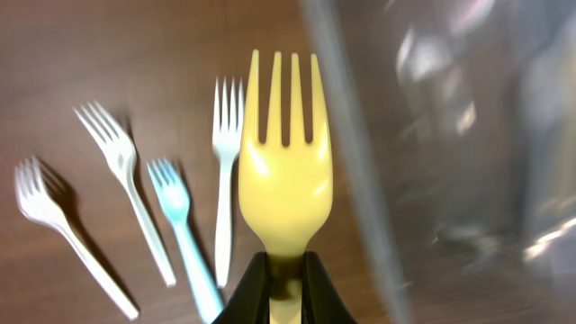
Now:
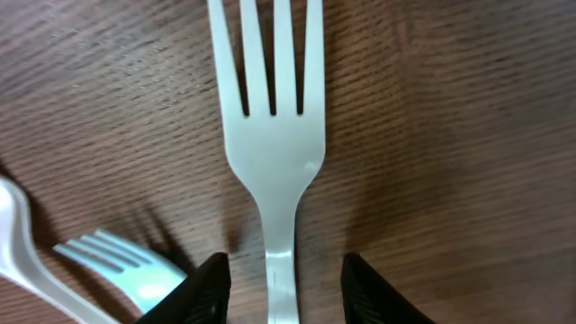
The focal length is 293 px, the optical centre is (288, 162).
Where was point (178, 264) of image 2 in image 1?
[186, 185]
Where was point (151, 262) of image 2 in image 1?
[176, 183]
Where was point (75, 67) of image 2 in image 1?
[170, 101]
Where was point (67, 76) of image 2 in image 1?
[167, 103]
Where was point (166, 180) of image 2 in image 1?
[189, 145]
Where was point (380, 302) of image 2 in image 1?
on the gripper
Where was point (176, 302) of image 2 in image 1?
on the gripper
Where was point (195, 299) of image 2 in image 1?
on the gripper
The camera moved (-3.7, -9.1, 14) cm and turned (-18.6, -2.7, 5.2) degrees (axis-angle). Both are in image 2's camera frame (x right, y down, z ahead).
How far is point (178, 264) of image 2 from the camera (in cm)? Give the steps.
Match in image 1: (186, 185)
Lens distortion: small
With the camera's turn undone = (186, 185) rotated by (18.6, 2.7, -5.2) degrees = (197, 98)
Shift in y = 98 - 264 = -166 px
Pixels from centre = 98 - 162 = -64 px
Depth = (focal length × move down - pixels from centre × move ahead) / shift = (293 × (-9.1) - (-64) × 14) / (-166) = (-2666.3 - (-896)) / (-166) = -1770.3 / (-166) = 10.7 cm
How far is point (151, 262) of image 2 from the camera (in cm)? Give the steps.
Match in image 1: (176, 183)
Lens distortion: small
With the camera's turn undone = (176, 183) rotated by (18.6, 2.7, -5.2) degrees = (187, 97)
Shift in y = 97 - 262 = -165 px
Pixels from centre = 97 - 162 = -65 px
Depth = (focal length × move down - pixels from centre × move ahead) / shift = (293 × (-9.1) - (-65) × 14) / (-165) = (-2666.3 - (-910)) / (-165) = -1756.3 / (-165) = 10.6 cm
